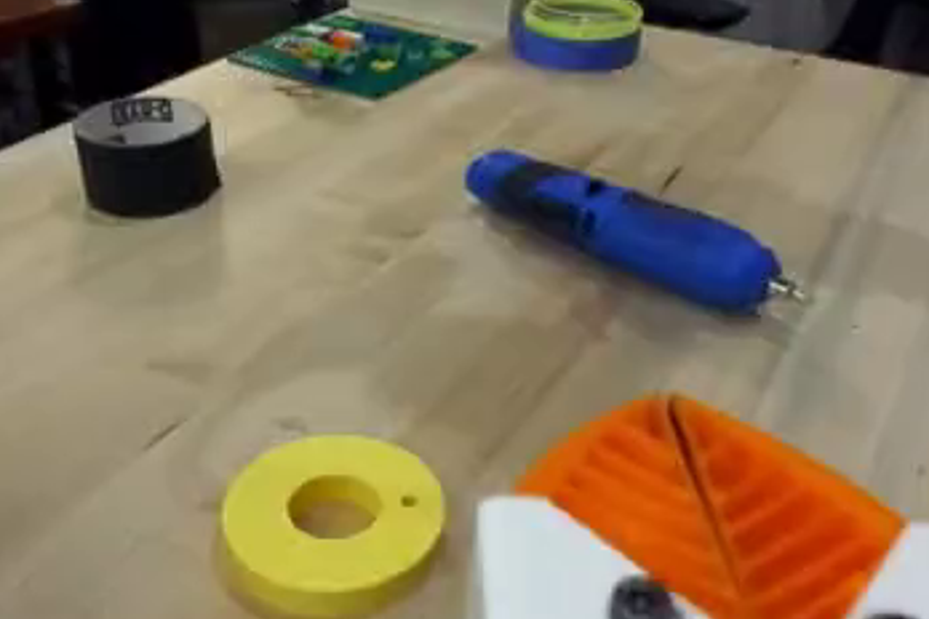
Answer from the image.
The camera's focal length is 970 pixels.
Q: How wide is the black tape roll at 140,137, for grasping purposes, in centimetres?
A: 8.0 centimetres
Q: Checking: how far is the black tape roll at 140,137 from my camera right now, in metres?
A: 0.612 metres
